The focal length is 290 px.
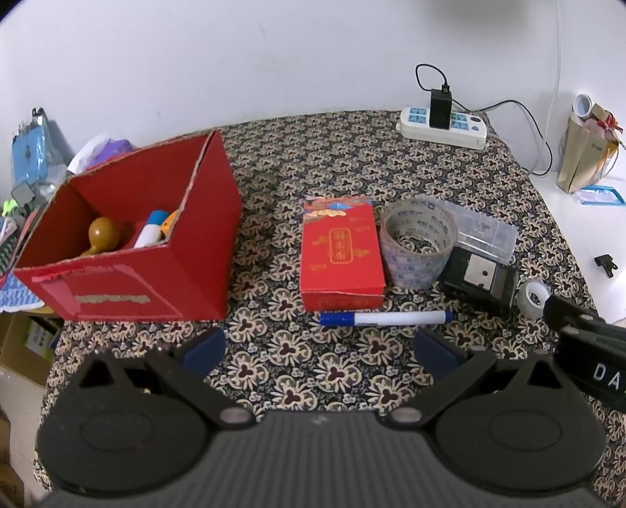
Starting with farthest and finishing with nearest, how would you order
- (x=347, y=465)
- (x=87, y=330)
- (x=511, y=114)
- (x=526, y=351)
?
1. (x=511, y=114)
2. (x=87, y=330)
3. (x=526, y=351)
4. (x=347, y=465)

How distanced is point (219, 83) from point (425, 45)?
1.494ft

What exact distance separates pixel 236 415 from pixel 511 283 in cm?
32.1

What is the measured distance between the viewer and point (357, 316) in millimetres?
282

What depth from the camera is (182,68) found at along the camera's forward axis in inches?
19.29

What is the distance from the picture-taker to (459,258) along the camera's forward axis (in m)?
0.308

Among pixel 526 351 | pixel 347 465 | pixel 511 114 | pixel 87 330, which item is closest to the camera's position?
pixel 347 465

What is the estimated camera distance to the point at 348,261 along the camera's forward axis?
11.35 inches

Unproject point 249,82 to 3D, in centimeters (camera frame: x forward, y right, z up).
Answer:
(53.7, -16.2, 38.9)

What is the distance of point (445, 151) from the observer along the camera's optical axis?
0.468 m

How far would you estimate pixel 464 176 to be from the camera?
1.393ft

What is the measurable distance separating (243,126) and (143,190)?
0.315 metres

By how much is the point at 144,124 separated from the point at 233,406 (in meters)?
0.787

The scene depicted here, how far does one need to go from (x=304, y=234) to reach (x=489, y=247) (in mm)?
216

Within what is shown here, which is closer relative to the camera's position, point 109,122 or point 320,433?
point 320,433

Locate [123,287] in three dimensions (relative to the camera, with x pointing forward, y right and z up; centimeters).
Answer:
(24.3, -20.1, -2.8)

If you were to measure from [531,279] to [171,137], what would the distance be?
80.2 cm

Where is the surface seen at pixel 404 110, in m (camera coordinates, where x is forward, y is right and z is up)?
(0.516, 0.164, 0.303)

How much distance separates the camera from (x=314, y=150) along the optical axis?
1.634 ft

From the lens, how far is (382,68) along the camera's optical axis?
51.2 centimetres

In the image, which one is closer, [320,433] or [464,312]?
[320,433]

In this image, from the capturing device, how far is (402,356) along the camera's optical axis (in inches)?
10.48

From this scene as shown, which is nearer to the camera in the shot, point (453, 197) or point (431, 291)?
point (431, 291)
